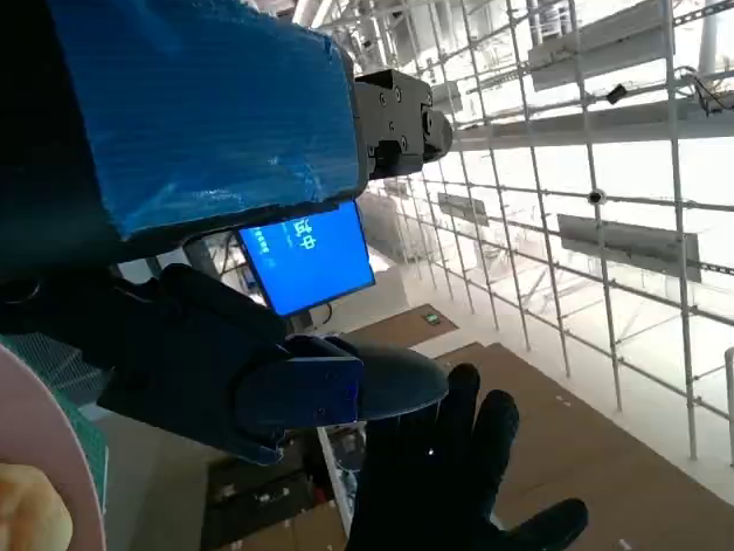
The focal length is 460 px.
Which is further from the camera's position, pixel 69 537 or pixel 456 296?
pixel 456 296

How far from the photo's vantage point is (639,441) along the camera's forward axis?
242.1 cm

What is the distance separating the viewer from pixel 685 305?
2467 millimetres

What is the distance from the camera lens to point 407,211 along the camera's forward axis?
16.926 feet

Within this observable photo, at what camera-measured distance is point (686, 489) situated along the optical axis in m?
2.105

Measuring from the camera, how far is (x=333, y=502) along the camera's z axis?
8.174 ft

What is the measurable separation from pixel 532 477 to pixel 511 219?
2.164m

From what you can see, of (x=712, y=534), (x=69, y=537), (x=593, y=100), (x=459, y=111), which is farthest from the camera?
(x=459, y=111)

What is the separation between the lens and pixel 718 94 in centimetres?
194.4

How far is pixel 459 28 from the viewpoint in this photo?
3602 mm

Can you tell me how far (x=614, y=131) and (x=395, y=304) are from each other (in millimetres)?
2703

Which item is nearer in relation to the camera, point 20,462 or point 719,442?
point 20,462

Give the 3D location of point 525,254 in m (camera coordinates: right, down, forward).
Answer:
(1.301, -0.172, 3.761)

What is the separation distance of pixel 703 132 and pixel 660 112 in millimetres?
252

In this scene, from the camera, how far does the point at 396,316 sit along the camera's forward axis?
4.606m

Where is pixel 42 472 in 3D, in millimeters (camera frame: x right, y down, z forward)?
(-184, 111, 257)

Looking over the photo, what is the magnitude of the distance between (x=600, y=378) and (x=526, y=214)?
135.9cm

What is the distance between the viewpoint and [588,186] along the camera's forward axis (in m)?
2.947

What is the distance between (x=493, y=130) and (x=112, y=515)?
3.438 metres

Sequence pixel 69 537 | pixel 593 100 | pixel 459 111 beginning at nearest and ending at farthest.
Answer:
pixel 69 537, pixel 593 100, pixel 459 111

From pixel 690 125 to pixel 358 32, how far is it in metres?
3.571

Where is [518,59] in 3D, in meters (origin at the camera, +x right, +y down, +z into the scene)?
(0.993, -1.418, 2.998)

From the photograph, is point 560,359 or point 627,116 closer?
point 627,116
